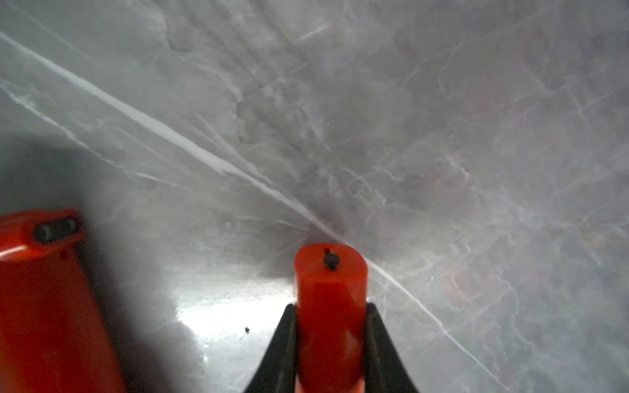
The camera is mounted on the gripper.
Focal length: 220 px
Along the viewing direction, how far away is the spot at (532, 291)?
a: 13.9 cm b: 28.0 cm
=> a: 13.9 cm
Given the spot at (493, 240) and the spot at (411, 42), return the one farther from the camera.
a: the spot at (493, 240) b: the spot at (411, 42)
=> a: the spot at (493, 240)
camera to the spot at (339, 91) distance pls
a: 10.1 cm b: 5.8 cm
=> a: 10.1 cm
